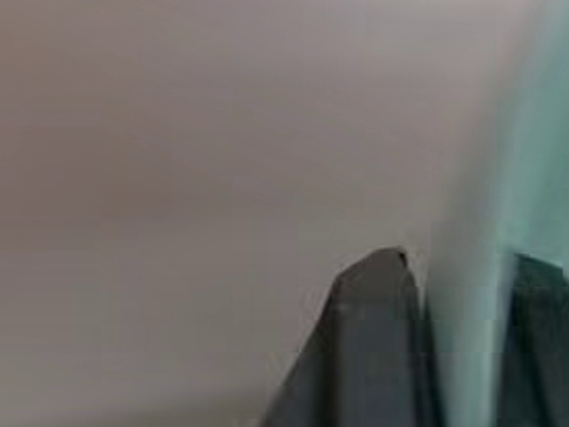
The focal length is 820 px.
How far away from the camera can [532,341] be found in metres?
0.068

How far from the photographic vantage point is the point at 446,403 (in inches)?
2.64

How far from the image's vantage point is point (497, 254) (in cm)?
7.8

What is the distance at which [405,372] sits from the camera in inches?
2.60

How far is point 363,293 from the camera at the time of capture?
0.074m
